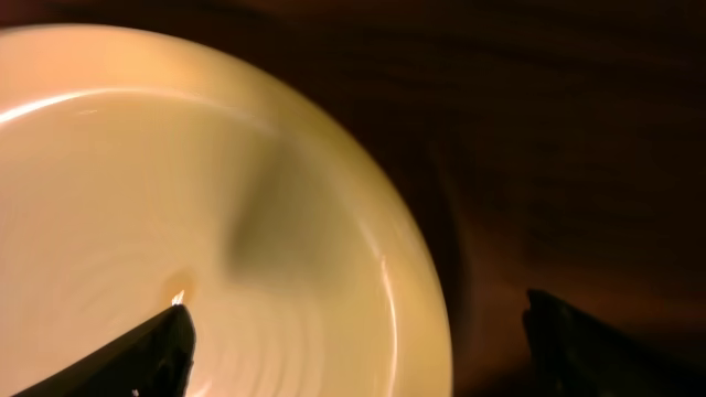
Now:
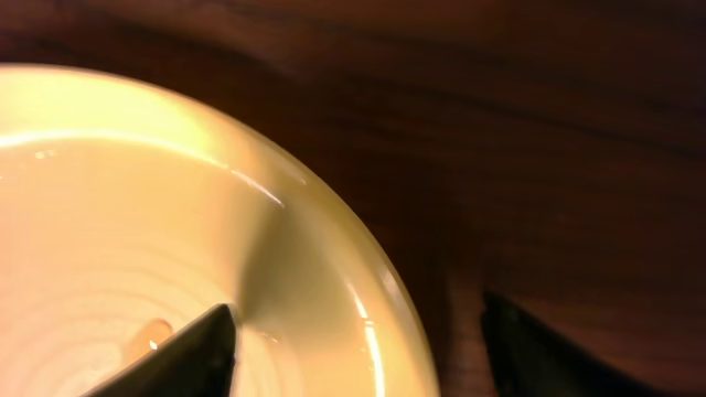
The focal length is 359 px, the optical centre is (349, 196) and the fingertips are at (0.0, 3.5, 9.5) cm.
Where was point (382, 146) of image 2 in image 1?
[386, 92]
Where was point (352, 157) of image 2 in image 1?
[359, 103]
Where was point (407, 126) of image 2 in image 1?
[410, 72]
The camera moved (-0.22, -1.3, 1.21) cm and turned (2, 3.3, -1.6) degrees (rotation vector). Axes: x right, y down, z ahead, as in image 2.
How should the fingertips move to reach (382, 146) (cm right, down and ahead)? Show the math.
Same point in image 1: (386, 92)
Lens distortion: small
With the camera's turn undone = (386, 92) rotated by (-2, -3.3, 1.6) degrees = (368, 107)
Shift in y = 107 - 146 = -39 px
Pixels from centre = 107 - 196 = -89 px
Depth = (focal length * move down - pixels from centre * move ahead) / shift = (359 * (-1.3) - (-89) * 1.21) / (-39) = (-466.7 - (-107.69)) / (-39) = -359.01 / (-39) = 9.2 cm
Right of the camera = (x - centre x) * depth / focal length = (382 - 349) * 9.2 / 359 = 0.8 cm
Down from the camera = (y - centre y) * depth / focal length = (146 - 196) * 9.2 / 359 = -1.3 cm
From the fingertips = (right, down, depth) - fingertips = (0.8, -1.3, 9.2) - (0.0, 3.5, 9.5) = (0.8, -4.8, -0.3) cm
Would the fingertips close on that exact spot? no
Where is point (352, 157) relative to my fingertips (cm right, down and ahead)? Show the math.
Same point in image 1: (359, 103)
Lens distortion: small
With the camera's turn undone = (359, 103) rotated by (-2, -3.3, 1.6) degrees = (341, 116)
Shift in y = 116 - 157 = -41 px
Pixels from centre = 116 - 196 = -80 px
Depth = (focal length * move down - pixels from centre * move ahead) / shift = (359 * (-1.3) - (-80) * 1.21) / (-41) = (-466.7 - (-96.8)) / (-41) = -369.9 / (-41) = 9.0 cm
Right of the camera = (x - centre x) * depth / focal length = (352 - 349) * 9.0 / 359 = 0.1 cm
Down from the camera = (y - centre y) * depth / focal length = (157 - 196) * 9.0 / 359 = -1.0 cm
From the fingertips = (right, down, depth) - fingertips = (0.1, -1.0, 9.0) - (0.0, 3.5, 9.5) = (0.1, -4.5, -0.5) cm
Would the fingertips close on that exact spot? no
